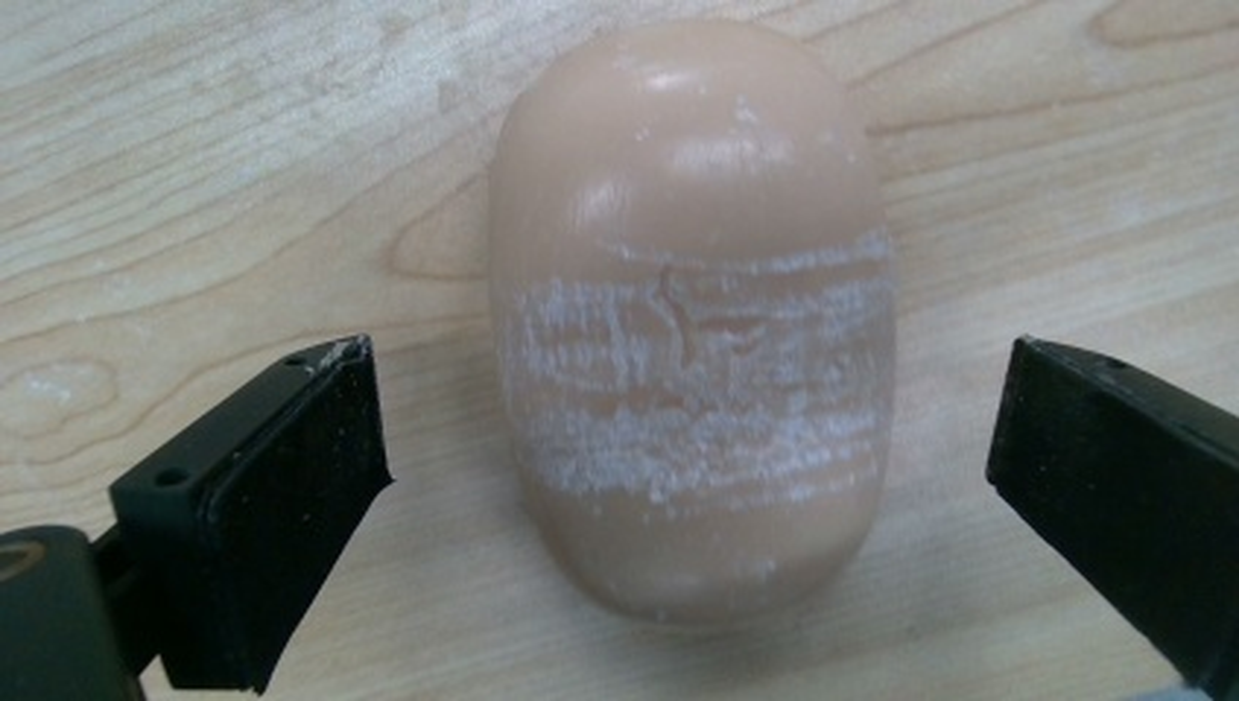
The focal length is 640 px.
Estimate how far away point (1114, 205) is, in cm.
10.3
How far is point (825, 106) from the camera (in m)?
0.07
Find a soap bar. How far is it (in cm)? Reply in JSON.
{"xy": [694, 284], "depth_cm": 6.9}
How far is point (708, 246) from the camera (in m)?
0.07
